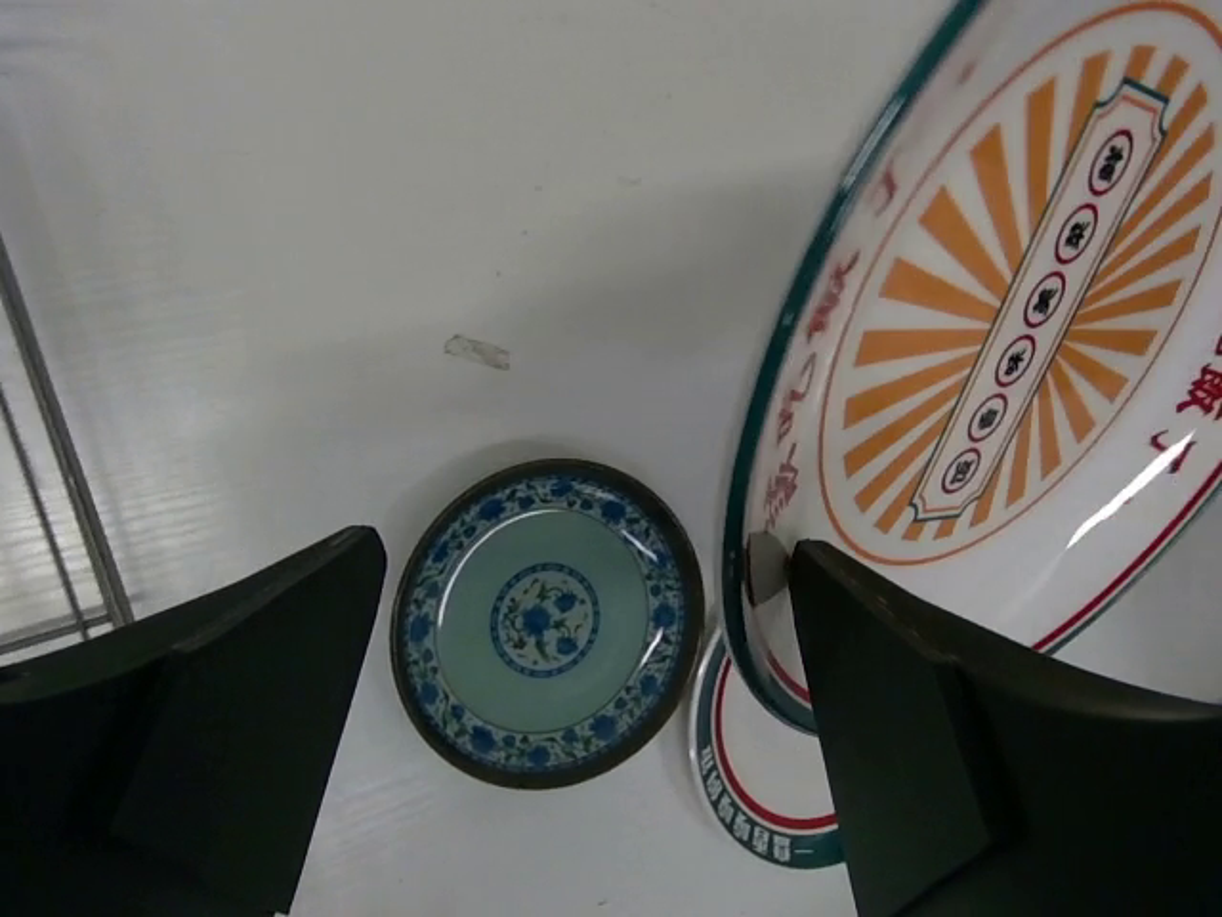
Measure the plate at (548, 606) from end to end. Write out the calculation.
Actual size ≈ 14.9 cm
Edges: (547, 461), (547, 788)
Size in pixels = 788 - 461 = 327 px
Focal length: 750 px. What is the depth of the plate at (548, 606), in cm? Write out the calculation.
Depth = focal length * actual size / size in pixels = 750 * 14.9 / 327 = 34.2 cm
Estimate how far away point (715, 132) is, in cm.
38.8
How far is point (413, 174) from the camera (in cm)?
32.8
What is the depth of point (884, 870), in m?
0.097
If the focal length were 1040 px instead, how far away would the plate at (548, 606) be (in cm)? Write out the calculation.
Depth = focal length * actual size / size in pixels = 1040 * 14.9 / 327 = 47.4 cm
